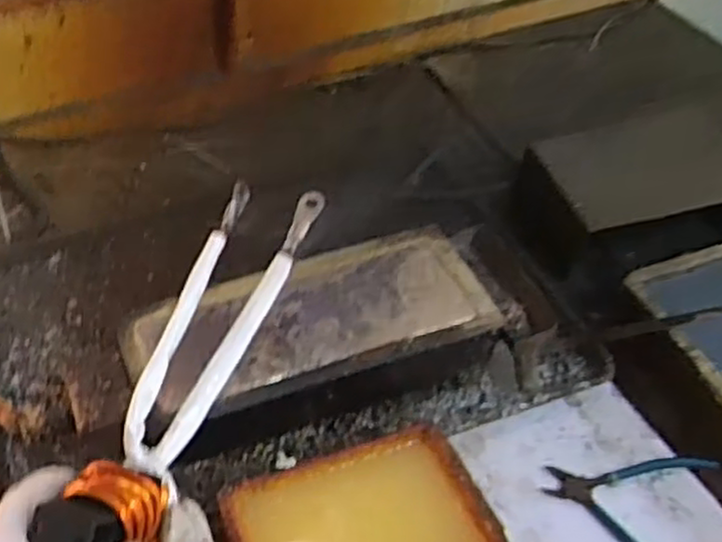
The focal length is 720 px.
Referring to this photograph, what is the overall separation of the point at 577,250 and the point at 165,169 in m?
0.517

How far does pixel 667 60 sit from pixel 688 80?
0.201 ft

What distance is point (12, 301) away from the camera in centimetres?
76.9

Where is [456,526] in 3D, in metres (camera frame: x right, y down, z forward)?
(0.072, 0.200, 0.572)

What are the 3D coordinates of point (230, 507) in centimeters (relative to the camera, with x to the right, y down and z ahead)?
(-10.5, 19.2, 56.4)

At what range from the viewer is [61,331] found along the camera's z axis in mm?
747

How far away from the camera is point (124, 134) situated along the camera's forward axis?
100.9 cm

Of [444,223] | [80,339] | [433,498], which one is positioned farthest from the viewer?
[444,223]

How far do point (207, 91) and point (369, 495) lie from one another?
699 millimetres

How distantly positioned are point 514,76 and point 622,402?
0.610 meters

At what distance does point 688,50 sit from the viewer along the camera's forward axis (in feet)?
4.019

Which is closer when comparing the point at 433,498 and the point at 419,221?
the point at 433,498

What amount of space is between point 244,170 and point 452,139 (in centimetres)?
26.6

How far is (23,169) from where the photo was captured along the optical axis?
3.073 ft

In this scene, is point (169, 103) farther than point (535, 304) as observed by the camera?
Yes

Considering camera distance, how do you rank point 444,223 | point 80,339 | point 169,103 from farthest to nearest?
point 169,103, point 444,223, point 80,339

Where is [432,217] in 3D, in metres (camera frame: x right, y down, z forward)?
(0.074, -0.057, 0.865)

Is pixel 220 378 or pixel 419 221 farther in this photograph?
pixel 419 221

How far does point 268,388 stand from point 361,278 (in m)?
0.160

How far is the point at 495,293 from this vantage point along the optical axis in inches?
30.08

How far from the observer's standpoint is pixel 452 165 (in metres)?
0.928

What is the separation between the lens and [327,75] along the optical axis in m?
1.136

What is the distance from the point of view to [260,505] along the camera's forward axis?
1.864ft
